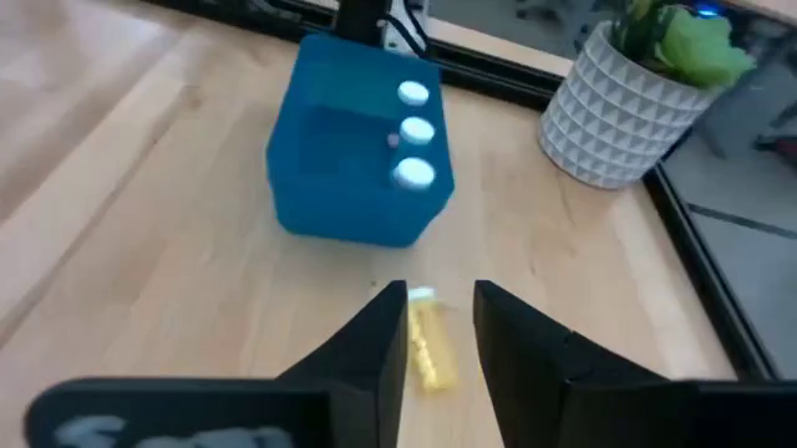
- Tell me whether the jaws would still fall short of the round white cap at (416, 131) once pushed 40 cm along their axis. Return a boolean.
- false
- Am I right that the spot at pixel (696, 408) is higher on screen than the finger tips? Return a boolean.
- False.
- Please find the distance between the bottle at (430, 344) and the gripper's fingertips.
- I estimate 17.0 cm.
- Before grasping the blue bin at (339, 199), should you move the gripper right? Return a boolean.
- false
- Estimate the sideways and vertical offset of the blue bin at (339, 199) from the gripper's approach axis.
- Go 5.1 cm to the left and 2.0 cm down.
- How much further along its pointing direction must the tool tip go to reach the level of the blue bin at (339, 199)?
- I'd say 15.5 cm.
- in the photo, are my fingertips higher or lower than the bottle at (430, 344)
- In the photo, the fingertips appear higher than the bottle at (430, 344).
